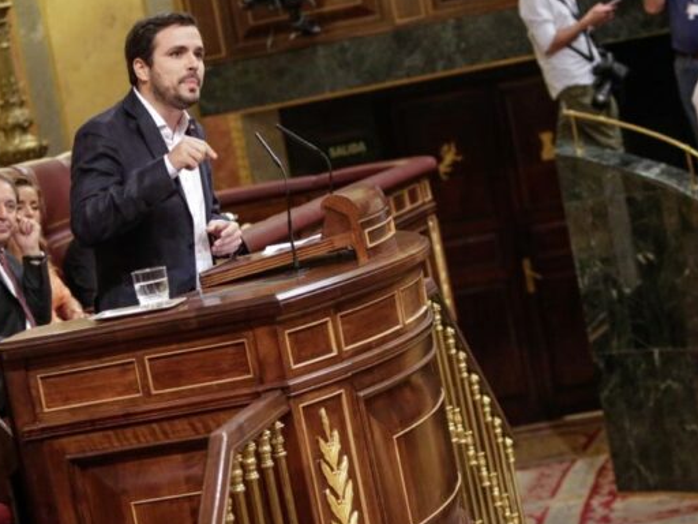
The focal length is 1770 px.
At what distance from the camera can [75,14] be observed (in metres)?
9.92

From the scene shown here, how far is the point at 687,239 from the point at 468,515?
3.42m

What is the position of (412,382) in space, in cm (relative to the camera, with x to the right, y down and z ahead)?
(13, 25, 373)

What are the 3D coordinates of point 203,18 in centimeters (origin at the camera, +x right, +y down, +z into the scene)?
(-74, -124, 901)

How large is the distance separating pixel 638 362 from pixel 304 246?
406 centimetres

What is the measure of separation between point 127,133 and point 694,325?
4.05 meters

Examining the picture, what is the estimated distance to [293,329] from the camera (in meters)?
3.36

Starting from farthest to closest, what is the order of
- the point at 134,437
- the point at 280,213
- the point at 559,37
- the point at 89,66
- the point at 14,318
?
the point at 89,66 > the point at 559,37 > the point at 280,213 > the point at 14,318 > the point at 134,437

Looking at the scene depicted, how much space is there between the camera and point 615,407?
25.0 feet

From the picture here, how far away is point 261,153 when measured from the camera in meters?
9.46

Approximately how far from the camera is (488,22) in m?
8.80

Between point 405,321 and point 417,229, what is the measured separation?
320 cm

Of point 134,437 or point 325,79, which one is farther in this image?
point 325,79

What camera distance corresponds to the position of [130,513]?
340 cm

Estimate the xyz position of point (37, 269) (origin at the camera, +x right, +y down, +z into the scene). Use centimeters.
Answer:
(-86, 2, 492)

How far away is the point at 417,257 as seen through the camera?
380 cm

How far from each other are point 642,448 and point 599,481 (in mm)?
574

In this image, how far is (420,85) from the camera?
10006 millimetres

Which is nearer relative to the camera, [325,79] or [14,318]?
[14,318]

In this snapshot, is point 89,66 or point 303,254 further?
point 89,66

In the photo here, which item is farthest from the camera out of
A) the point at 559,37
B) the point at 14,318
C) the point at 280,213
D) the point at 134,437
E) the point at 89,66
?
the point at 89,66

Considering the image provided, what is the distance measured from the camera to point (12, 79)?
949 cm

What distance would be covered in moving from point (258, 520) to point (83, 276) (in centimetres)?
252
